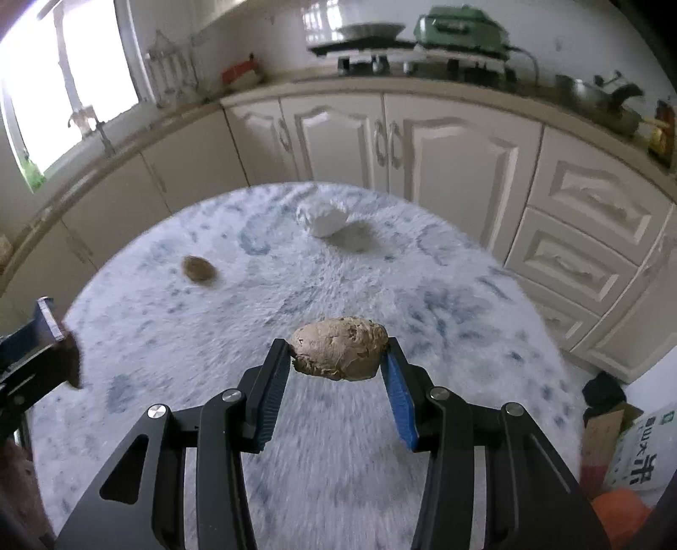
So which is further, the spot at [434, 106] or the spot at [246, 355]? Answer: spot at [434, 106]
How far into the scene is the spot at [411, 466], counting from the camera (m)? Answer: 0.104
Camera-to-spot at [441, 199] range (m)? Answer: 0.667
